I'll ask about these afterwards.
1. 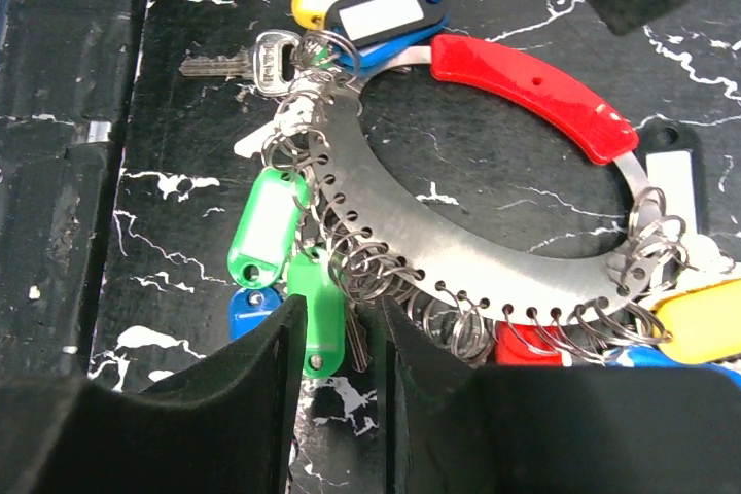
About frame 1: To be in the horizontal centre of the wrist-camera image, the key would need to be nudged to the right.
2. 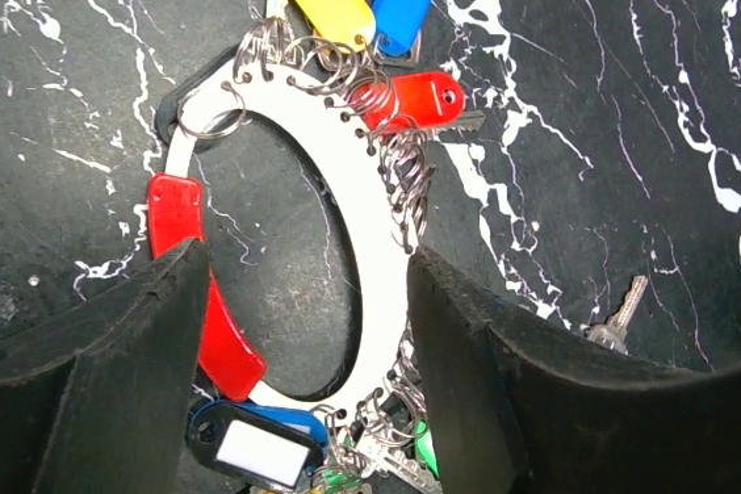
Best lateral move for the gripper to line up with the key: right.
